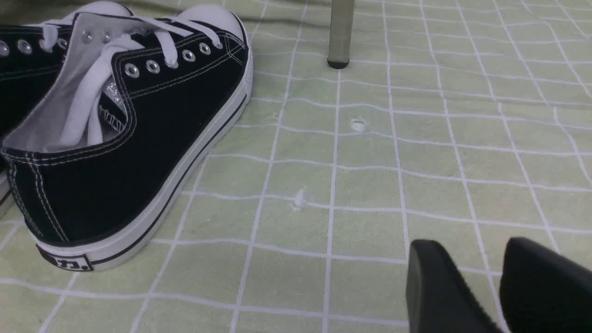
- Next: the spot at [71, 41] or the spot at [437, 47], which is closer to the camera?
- The spot at [71, 41].
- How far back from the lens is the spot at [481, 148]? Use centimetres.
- 34.1 cm.
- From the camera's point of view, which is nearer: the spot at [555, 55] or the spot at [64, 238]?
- The spot at [64, 238].
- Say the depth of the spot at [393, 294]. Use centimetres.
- 24.1 cm.
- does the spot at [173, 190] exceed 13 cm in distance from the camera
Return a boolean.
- True
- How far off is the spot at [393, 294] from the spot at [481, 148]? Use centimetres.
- 16.2 cm.
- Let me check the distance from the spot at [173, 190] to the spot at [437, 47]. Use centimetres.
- 33.0 cm.
